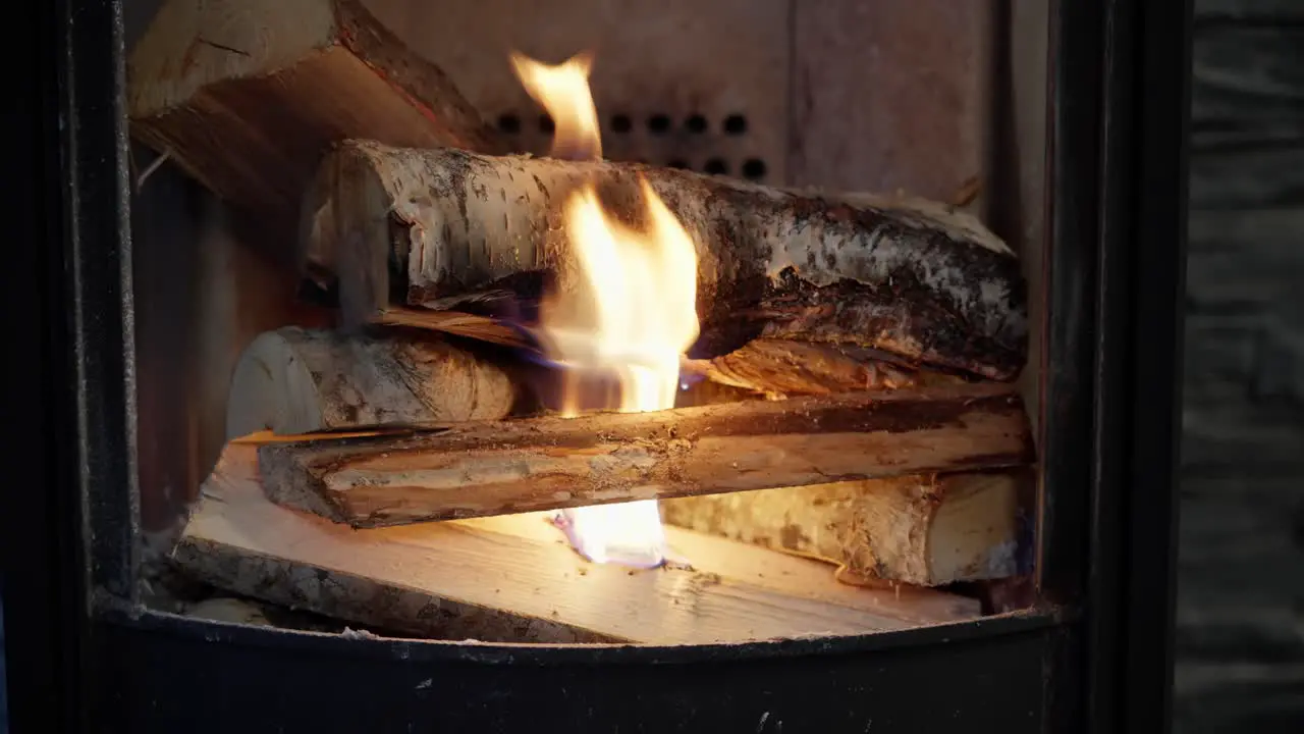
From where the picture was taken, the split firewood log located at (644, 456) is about 0.66m away.
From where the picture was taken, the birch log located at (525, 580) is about 0.69m away.
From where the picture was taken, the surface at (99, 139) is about 0.60m away.
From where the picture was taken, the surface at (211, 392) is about 0.80m away.
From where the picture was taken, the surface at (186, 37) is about 0.71m away.
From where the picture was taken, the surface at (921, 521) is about 0.70m away.
